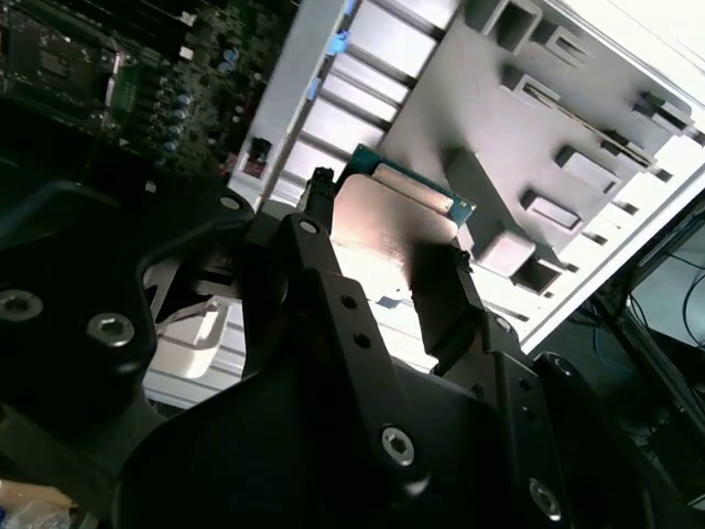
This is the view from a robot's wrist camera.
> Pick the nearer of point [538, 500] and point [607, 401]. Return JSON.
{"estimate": "point [538, 500]"}
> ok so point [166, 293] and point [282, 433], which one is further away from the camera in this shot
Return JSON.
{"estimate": "point [166, 293]"}
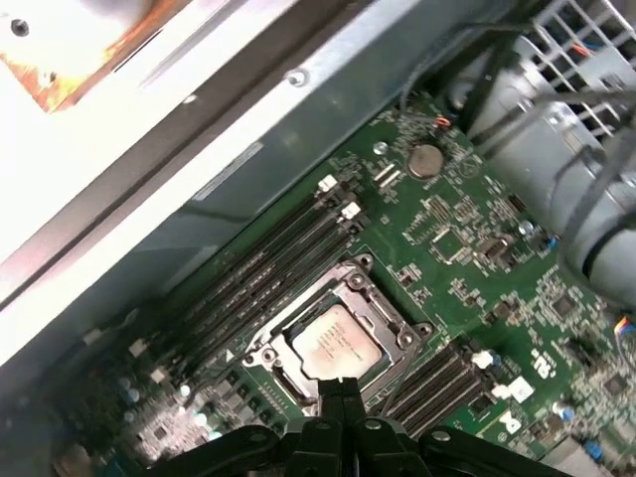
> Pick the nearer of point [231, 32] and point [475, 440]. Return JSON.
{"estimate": "point [475, 440]"}
